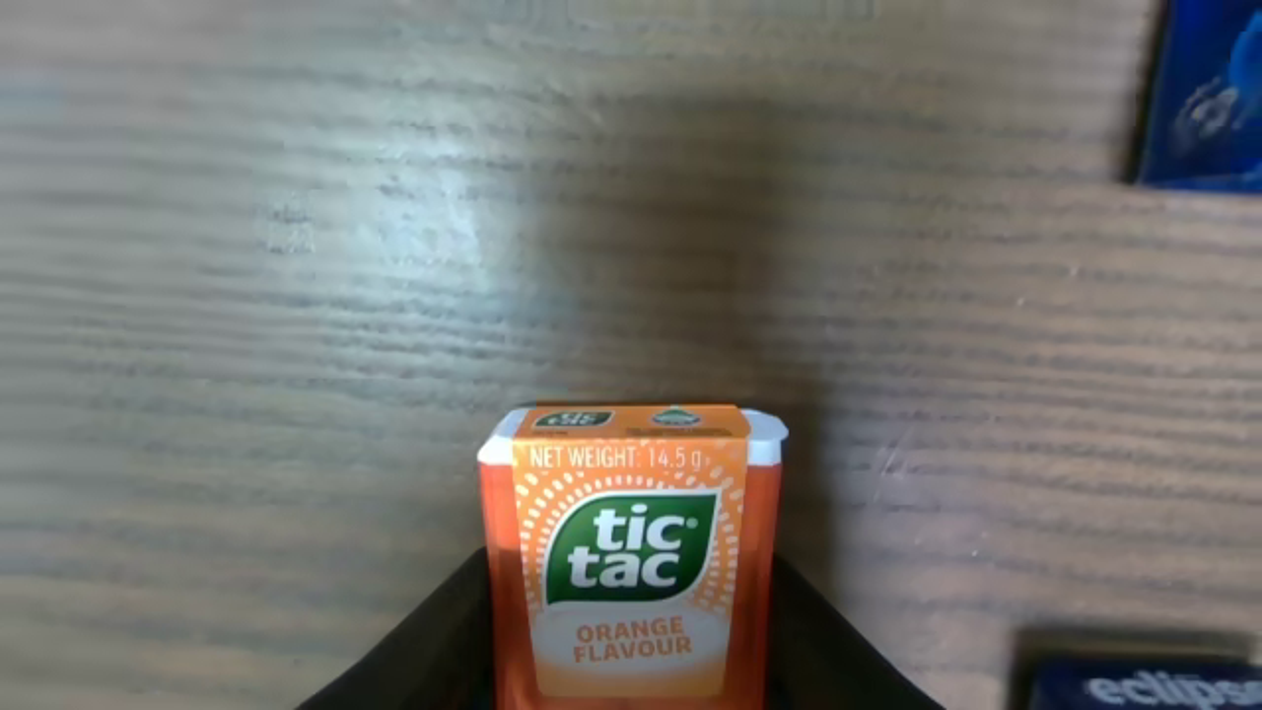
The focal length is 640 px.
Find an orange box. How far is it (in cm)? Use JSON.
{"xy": [628, 490], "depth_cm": 7.1}
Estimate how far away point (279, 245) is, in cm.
9.1
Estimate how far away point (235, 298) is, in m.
0.093
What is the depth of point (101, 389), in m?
0.095
